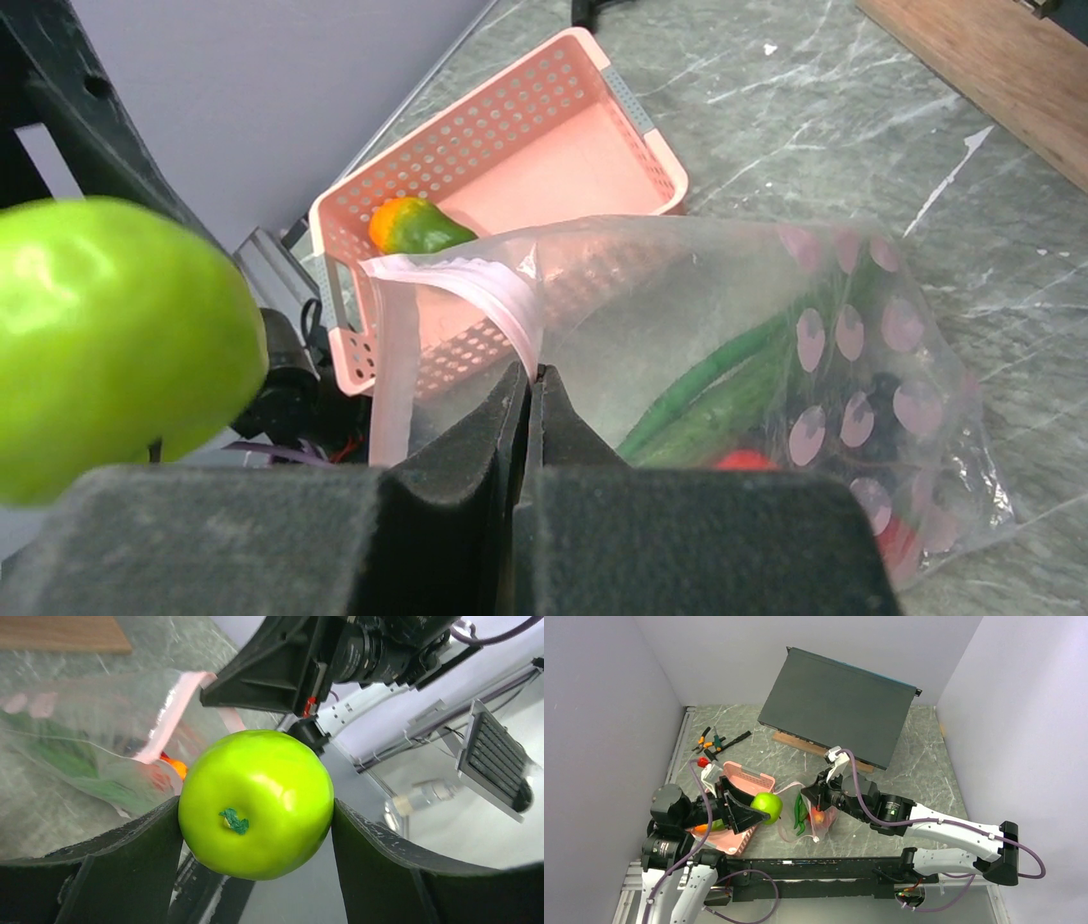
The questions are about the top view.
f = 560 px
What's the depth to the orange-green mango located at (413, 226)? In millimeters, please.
486 mm.
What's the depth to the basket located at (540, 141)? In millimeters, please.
538 mm.
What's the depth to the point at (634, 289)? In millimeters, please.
188 mm.
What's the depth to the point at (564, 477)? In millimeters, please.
33 mm.
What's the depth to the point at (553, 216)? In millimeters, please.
500 mm.
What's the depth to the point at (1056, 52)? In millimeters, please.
372 mm.
